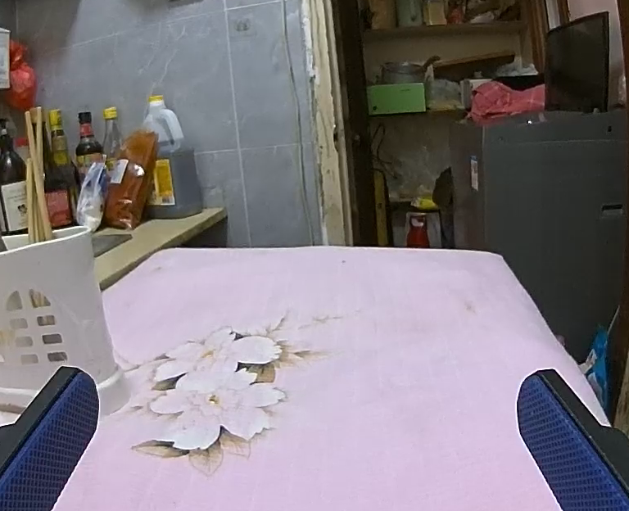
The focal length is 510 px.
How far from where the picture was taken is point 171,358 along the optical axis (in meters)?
0.404

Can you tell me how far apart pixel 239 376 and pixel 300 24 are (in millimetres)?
780

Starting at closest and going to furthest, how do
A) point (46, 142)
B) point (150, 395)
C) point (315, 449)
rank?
point (315, 449), point (150, 395), point (46, 142)

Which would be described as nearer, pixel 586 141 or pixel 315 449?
pixel 315 449

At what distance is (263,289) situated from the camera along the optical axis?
0.538m

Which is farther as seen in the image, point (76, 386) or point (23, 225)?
point (23, 225)

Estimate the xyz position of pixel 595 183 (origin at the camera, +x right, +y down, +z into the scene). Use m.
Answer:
(0.781, -0.188, 1.233)

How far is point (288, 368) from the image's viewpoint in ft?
1.236

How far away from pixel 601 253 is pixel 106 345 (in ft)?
4.436

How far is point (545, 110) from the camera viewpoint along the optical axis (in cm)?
164.4

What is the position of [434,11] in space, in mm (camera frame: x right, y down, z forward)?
(536, -1066, 1988)

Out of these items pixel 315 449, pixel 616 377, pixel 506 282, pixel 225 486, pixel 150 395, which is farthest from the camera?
pixel 616 377

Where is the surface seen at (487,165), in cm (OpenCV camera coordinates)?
(46.0, -23.5, 126.7)

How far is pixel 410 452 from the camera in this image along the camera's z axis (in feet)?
0.873

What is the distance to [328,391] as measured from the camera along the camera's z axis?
34.3 centimetres

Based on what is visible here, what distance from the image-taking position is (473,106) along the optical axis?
1855 mm

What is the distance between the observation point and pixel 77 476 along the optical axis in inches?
9.97

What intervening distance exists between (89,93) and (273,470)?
1.035 metres

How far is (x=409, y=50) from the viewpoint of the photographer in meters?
2.059

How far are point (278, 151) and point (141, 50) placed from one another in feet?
1.252

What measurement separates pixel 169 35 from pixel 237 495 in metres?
0.970

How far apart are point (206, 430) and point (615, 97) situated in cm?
140.8

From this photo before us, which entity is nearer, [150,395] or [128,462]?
[128,462]
